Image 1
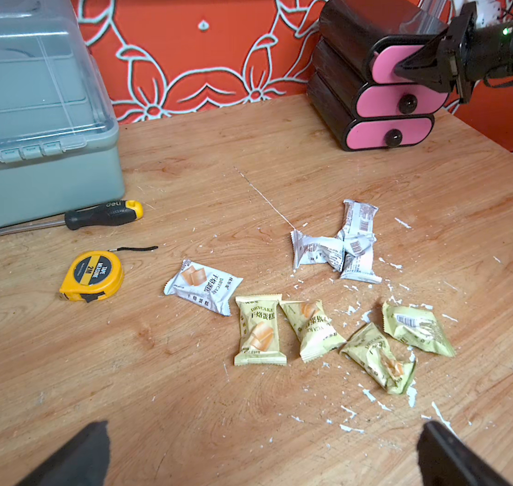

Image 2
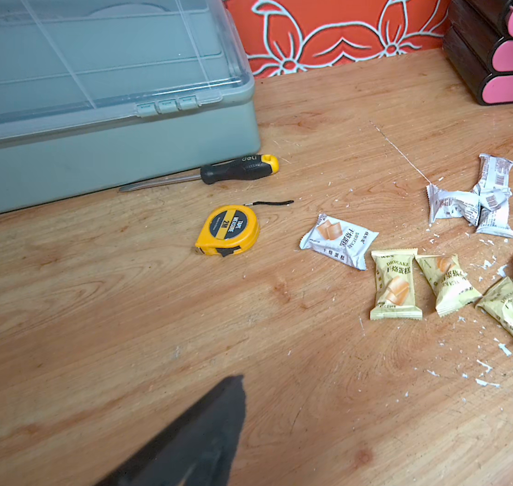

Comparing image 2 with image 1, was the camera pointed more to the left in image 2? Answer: yes
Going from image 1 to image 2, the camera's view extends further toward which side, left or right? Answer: left
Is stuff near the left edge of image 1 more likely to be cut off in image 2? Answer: no
